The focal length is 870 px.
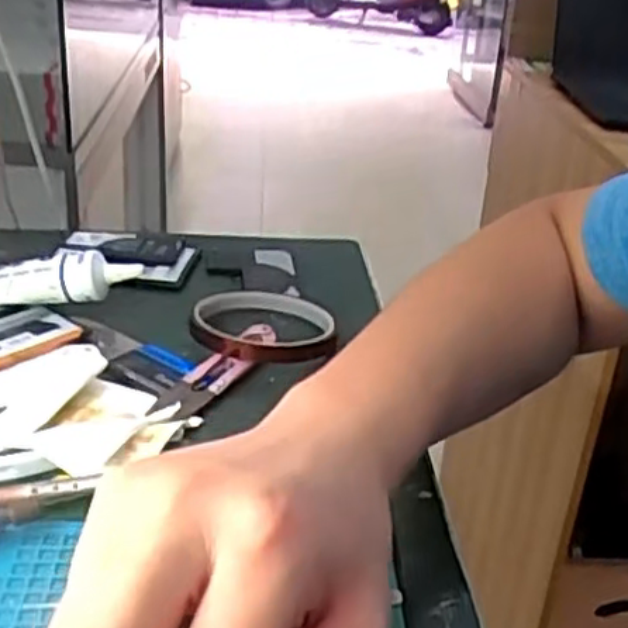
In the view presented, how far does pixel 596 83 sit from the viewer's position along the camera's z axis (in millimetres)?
1064

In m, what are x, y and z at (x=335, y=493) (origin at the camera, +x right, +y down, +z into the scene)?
(0.006, 0.051, 0.246)

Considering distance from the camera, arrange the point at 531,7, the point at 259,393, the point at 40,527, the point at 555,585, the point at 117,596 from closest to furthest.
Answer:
the point at 117,596
the point at 40,527
the point at 259,393
the point at 555,585
the point at 531,7

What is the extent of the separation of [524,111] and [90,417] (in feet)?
2.921

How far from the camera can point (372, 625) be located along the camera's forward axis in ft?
0.790

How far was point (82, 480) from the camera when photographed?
39.1 cm

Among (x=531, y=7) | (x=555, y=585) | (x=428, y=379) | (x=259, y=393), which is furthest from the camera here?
(x=531, y=7)

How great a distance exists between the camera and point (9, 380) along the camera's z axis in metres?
0.462

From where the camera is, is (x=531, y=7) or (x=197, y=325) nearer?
(x=197, y=325)

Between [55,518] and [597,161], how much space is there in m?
0.713

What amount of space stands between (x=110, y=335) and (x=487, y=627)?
0.952 meters

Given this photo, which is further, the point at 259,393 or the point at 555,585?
the point at 555,585

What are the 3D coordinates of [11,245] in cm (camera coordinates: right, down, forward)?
(-21.1, -4.7, 63.1)

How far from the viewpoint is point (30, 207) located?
4.171 feet

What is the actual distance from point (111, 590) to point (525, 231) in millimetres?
281

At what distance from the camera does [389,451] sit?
0.292 metres

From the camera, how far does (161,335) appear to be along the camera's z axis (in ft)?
1.703

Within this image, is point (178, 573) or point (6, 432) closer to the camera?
point (178, 573)

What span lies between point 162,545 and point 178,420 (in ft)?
0.718

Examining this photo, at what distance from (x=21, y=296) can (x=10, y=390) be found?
8.9 cm

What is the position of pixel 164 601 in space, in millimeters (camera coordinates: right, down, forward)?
(-36, 69, 210)

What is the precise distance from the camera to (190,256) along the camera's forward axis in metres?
0.603

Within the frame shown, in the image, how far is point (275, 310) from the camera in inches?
21.65
